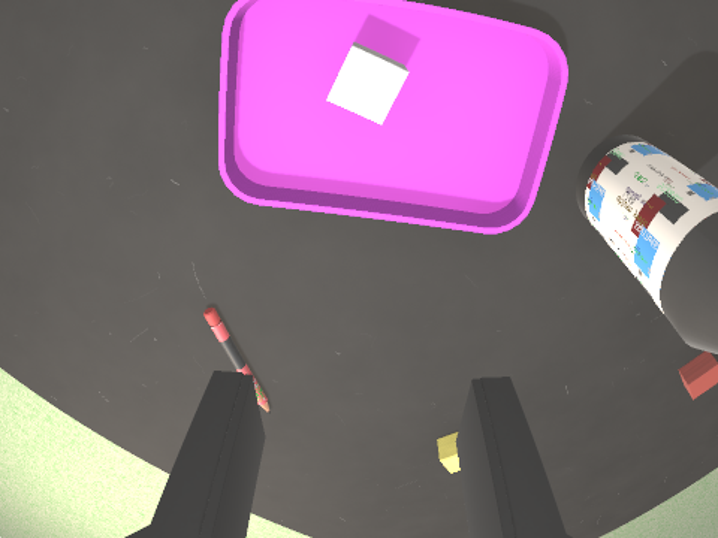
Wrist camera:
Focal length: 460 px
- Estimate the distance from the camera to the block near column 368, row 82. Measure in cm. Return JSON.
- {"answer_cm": 20.7}
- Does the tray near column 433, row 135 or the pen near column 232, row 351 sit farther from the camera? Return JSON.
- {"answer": "pen"}
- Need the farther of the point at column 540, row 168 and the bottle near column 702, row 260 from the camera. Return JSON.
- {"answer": "point at column 540, row 168"}
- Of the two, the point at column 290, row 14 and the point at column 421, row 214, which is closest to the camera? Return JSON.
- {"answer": "point at column 290, row 14"}
